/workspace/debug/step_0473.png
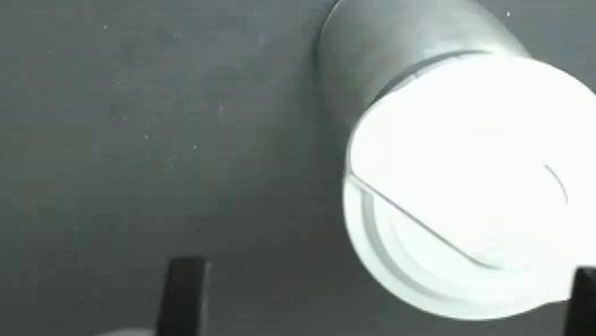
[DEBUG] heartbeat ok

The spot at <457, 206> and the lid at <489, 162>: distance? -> 1.6 cm
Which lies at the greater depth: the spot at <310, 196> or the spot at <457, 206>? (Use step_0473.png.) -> the spot at <310, 196>
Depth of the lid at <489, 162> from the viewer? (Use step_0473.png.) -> 25.2 cm
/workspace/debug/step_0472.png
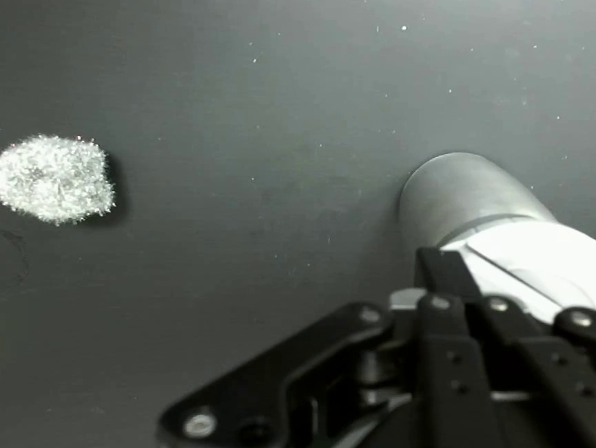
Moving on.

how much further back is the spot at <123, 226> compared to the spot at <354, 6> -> 8.2 cm
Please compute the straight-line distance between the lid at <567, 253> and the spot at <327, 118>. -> 26.9 cm
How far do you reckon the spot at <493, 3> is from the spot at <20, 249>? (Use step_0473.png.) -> 33.0 cm
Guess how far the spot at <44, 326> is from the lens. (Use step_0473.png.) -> 54.7 cm
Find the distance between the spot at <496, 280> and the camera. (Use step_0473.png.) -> 26.8 cm
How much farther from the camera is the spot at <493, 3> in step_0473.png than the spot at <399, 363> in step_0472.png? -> 35.8 cm
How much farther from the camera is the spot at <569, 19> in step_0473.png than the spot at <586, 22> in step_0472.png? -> 12.5 cm
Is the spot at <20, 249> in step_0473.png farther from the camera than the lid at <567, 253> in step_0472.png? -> yes
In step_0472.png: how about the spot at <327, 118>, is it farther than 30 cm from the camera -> yes
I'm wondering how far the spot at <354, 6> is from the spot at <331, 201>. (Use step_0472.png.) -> 15.4 cm
